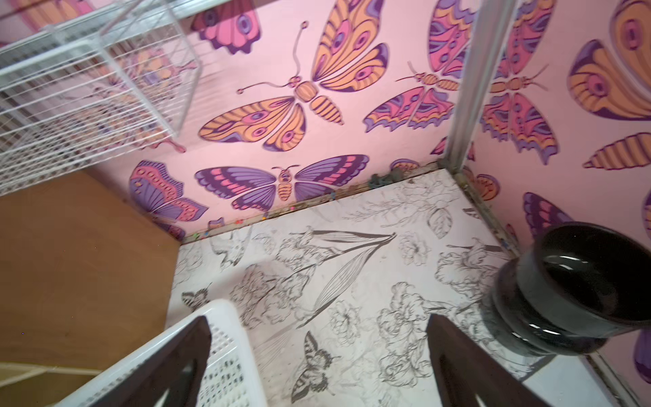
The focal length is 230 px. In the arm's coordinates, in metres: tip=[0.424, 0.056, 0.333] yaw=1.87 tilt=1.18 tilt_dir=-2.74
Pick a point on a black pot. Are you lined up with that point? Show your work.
Black pot: at (577, 289)
Where the gripper would land if lowered straight down: (370, 387)
Offset right in the picture: about 0.241 m
Offset up in the picture: about 0.072 m
Picture right, in the arm's axes = (cos(yaw), sin(yaw)) = (cos(1.87), sin(1.87)) = (-0.295, 0.956)
Picture up, in the arm's axes = (-sin(yaw), cos(yaw)) = (-0.956, -0.295)
Move = offset right * picture right + offset up * picture up = 0.241 * (-0.295, 0.956) + 0.072 * (-0.956, -0.295) = (-0.140, 0.209) m
Target = tip + move = (0.424, 0.056) + (-0.140, 0.209) = (0.284, 0.265) m
Length of the move = sqrt((-0.140)^2 + 0.209^2) = 0.252 m
Lined up (within 0.02 m)? 0.252 >= 0.02, so no
